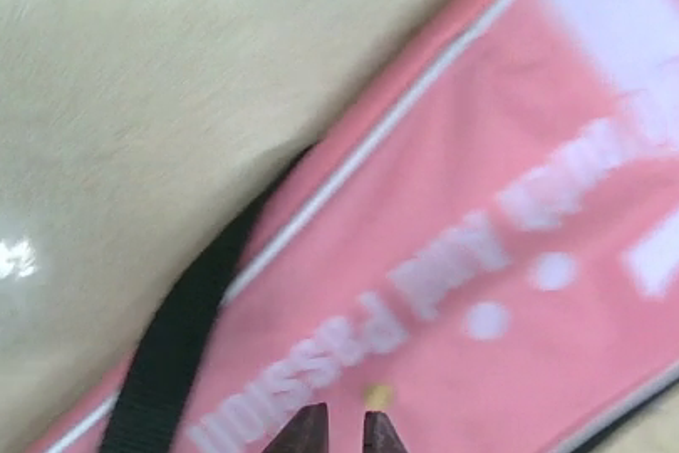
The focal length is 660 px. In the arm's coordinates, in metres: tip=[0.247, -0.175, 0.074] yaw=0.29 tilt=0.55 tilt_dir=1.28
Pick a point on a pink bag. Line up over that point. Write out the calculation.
Pink bag: at (644, 130)
Spot straight below the gripper: (296, 330)
Gap right in the picture ≈ 0.106 m
Gap up in the picture ≈ 0.056 m
Picture right, in the arm's axes = (cos(yaw), sin(yaw)) = (cos(0.29), sin(0.29)) = (0.958, 0.286)
Picture up, in the arm's axes = (-sin(yaw), cos(yaw)) = (-0.286, 0.958)
Move = gap right × picture right + gap up × picture up = 0.106 × (0.958, 0.286) + 0.056 × (-0.286, 0.958) = (0.086, 0.084) m
Target = tip + move = (0.247, -0.175) + (0.086, 0.084) = (0.333, -0.091) m
Distance to move = √(0.086² + 0.084²) = 0.120 m
Lined up already (within 0.02 m)? 0.120 ≥ 0.02, so no
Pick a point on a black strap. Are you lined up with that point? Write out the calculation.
Black strap: at (141, 430)
Spot straight below the gripper: (296, 330)
Gap right in the picture ≈ -0.047 m
Gap up in the picture ≈ -0.027 m
Picture right, in the arm's axes = (cos(yaw), sin(yaw)) = (cos(0.29), sin(0.29)) = (0.958, 0.286)
Picture up, in the arm's axes = (-sin(yaw), cos(yaw)) = (-0.286, 0.958)
Move = gap right × picture right + gap up × picture up = -0.047 × (0.958, 0.286) + (-0.027) × (-0.286, 0.958) = (-0.037, -0.039) m
Target = tip + move = (0.247, -0.175) + (-0.037, -0.039) = (0.210, -0.214) m
Distance to move = √((-0.037)² + (-0.039)²) = 0.054 m
Lined up (within 0.02 m)? 0.054 ≥ 0.02, so no
